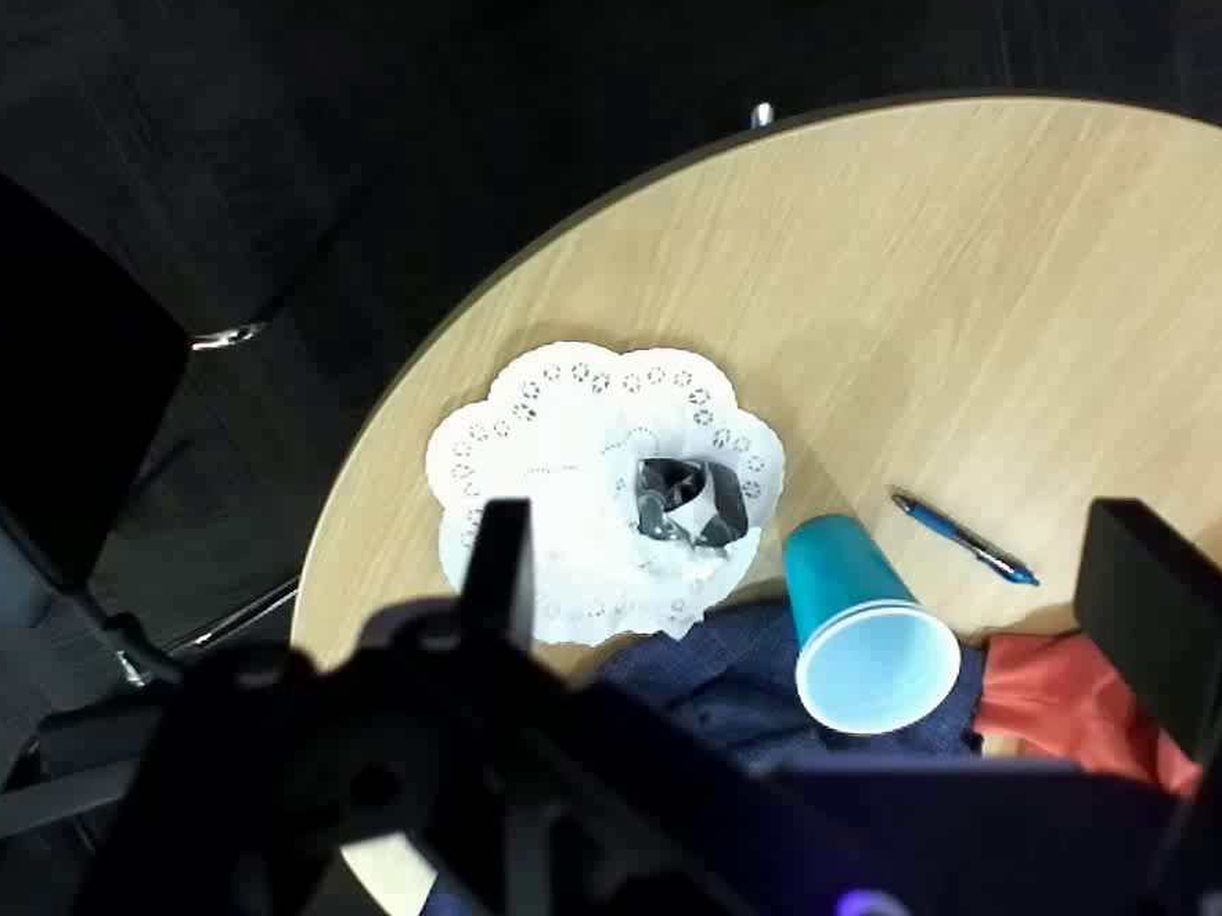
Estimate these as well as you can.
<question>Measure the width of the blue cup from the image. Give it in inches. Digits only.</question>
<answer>3.3</answer>
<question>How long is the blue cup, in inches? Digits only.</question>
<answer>5.0</answer>
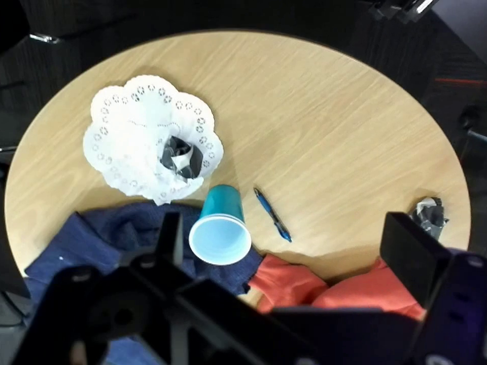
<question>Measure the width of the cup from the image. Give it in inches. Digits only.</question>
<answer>3.4</answer>
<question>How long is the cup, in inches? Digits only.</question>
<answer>5.0</answer>
